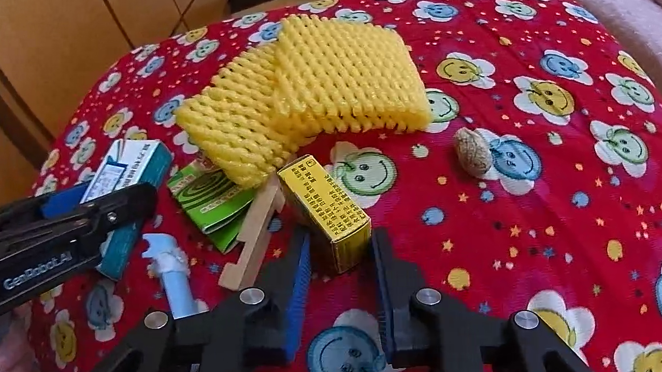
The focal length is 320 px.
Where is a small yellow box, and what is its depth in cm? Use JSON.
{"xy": [327, 206], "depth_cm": 11.4}
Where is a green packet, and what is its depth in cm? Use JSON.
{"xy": [210, 199], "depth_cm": 14.8}
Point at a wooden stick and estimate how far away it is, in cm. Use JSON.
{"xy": [251, 243], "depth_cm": 13.0}
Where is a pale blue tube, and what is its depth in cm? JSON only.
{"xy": [175, 280], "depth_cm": 11.8}
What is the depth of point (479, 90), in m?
0.175
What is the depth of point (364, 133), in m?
0.172
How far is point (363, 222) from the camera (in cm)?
10.8
